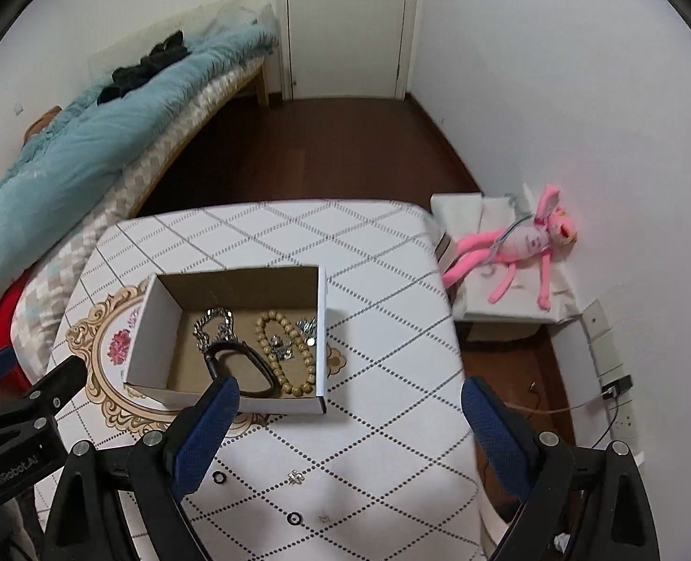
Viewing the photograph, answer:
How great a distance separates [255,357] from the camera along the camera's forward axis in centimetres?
25.8

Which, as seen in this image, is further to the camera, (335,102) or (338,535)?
(335,102)

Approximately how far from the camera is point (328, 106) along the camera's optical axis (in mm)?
1749

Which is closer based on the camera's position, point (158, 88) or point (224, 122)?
point (158, 88)

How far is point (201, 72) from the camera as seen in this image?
790mm

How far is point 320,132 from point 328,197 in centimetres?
61.5

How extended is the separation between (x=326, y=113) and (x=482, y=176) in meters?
1.141

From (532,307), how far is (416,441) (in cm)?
54.0

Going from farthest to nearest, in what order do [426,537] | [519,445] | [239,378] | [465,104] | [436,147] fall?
1. [436,147]
2. [465,104]
3. [239,378]
4. [426,537]
5. [519,445]

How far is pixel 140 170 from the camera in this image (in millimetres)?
532

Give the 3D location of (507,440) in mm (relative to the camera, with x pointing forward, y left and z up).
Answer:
(65, -48, -46)

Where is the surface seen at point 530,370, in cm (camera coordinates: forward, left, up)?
(68.7, -53.7, -25.4)

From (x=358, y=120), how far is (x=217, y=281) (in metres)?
1.669

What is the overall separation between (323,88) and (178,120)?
1518mm

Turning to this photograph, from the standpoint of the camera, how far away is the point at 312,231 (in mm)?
380

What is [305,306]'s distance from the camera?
11.90 inches

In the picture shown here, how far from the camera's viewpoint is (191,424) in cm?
7.0

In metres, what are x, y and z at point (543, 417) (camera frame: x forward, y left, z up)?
(0.601, -0.554, -0.374)

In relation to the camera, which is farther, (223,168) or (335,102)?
(335,102)

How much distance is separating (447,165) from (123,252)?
1403mm

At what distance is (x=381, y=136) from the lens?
4.825 feet

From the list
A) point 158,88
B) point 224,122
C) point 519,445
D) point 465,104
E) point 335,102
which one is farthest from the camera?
point 335,102

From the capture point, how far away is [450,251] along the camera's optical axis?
48.4cm
